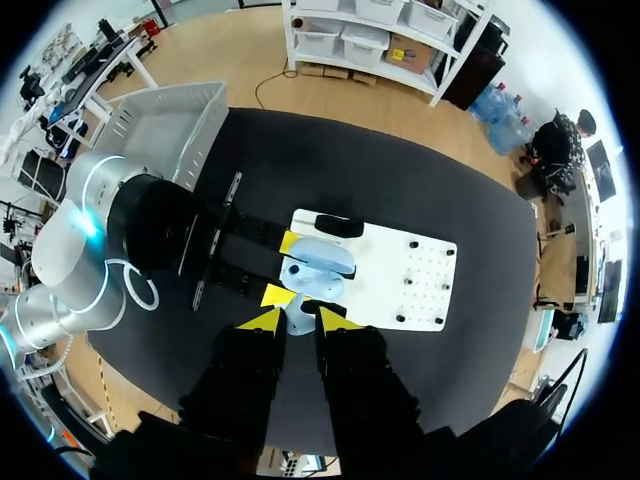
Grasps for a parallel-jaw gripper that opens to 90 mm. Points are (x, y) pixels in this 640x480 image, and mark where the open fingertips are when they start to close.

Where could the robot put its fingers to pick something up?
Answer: [[334, 244], [340, 213]]

